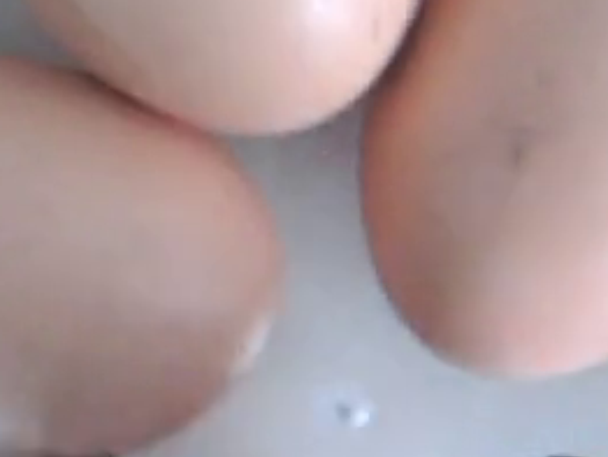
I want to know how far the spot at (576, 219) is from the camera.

10 centimeters, roughly.

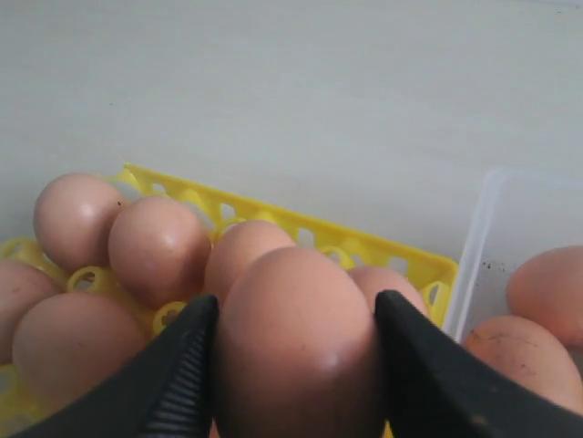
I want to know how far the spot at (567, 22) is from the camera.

36 centimeters, roughly.

